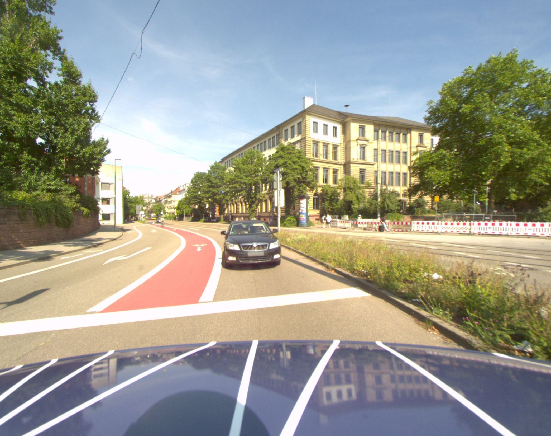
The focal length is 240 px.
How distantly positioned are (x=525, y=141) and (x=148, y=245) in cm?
3798

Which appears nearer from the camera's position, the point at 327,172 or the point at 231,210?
the point at 327,172

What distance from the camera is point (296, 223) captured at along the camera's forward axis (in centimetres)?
3568

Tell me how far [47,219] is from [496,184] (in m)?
43.5

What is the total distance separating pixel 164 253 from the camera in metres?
11.3

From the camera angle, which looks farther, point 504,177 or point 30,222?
point 504,177

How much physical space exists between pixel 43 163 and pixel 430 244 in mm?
29830

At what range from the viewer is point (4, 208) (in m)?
10.8

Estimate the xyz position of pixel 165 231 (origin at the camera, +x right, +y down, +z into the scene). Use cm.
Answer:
(-1289, 165, 2688)

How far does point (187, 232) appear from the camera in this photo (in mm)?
25810

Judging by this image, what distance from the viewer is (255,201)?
47.4m

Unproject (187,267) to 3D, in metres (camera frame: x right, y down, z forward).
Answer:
(-3.09, 1.72, 8.05)

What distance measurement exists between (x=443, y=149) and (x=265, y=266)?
33108 mm

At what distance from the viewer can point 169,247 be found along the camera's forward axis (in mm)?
13892

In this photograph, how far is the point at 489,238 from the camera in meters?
19.3

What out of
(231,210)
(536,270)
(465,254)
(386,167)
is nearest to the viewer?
(536,270)

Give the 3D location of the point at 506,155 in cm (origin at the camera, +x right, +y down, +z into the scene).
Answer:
(2361, -635, 2702)

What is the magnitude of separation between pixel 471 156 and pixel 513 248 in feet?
84.6

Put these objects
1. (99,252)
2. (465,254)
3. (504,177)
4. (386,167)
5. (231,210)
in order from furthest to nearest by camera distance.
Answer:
(231,210) → (386,167) → (504,177) → (99,252) → (465,254)

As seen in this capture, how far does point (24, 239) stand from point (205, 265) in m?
11.9

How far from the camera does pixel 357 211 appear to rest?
124 ft

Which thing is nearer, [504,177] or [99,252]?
[99,252]

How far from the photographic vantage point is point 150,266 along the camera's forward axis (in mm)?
8348
